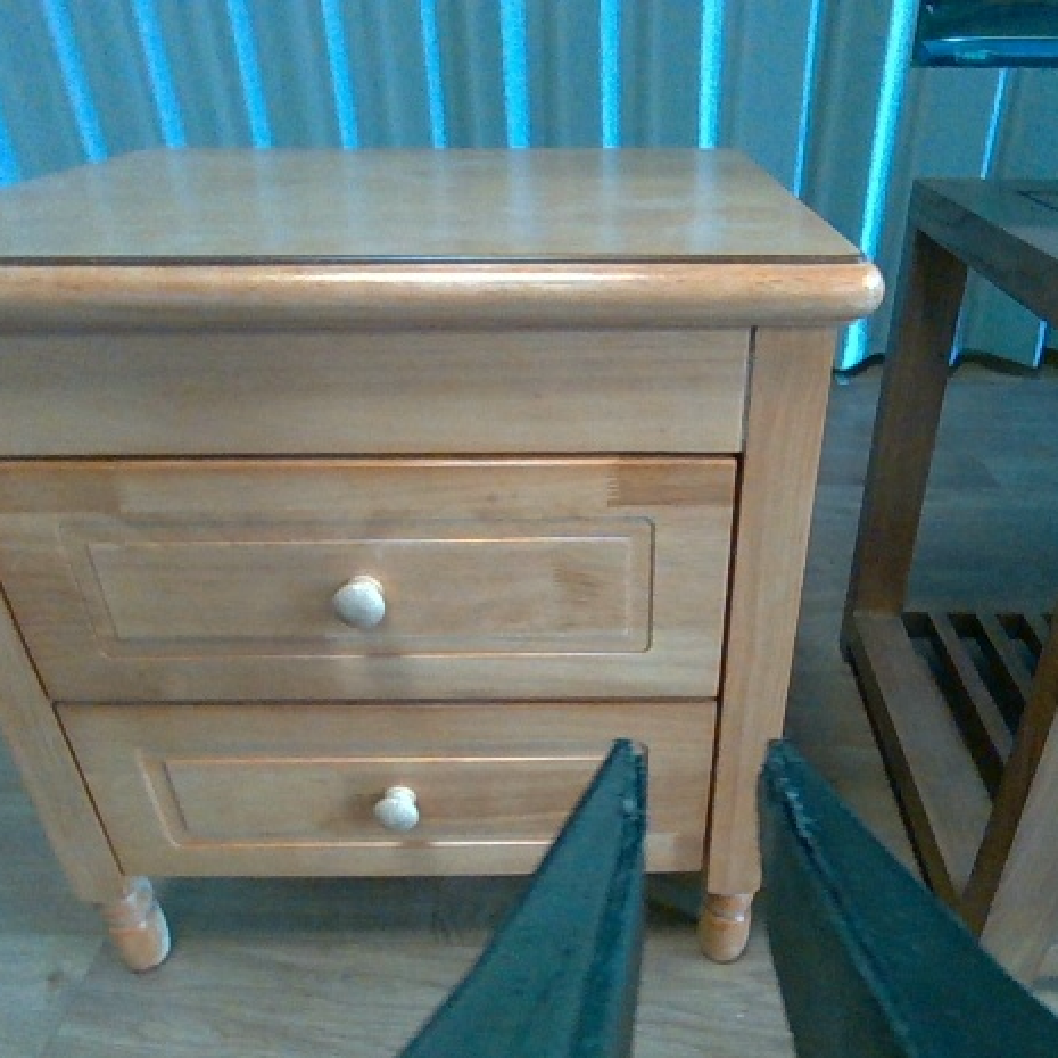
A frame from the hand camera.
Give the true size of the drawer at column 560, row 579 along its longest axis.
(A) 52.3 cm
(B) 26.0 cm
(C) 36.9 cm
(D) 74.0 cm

C

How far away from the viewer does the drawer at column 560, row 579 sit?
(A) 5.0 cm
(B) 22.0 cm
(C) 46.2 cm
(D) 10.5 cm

C

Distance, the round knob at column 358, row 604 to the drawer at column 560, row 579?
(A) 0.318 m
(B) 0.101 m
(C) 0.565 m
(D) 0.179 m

B

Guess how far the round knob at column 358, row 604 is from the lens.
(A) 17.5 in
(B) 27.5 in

A

